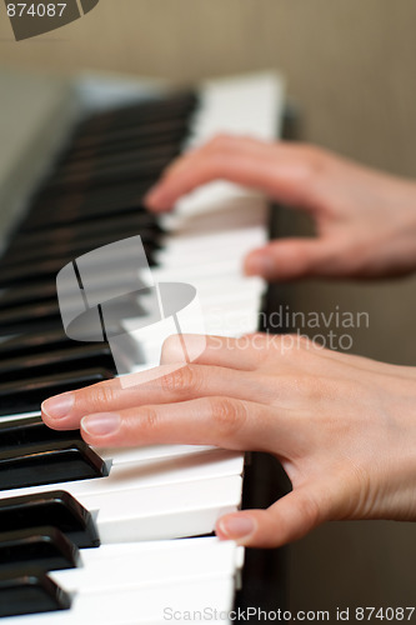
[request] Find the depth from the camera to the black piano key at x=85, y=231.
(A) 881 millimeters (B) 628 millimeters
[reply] B
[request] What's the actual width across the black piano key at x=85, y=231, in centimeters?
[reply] 1.1 centimeters
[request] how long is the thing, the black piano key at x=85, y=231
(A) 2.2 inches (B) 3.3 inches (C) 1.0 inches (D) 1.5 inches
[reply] B
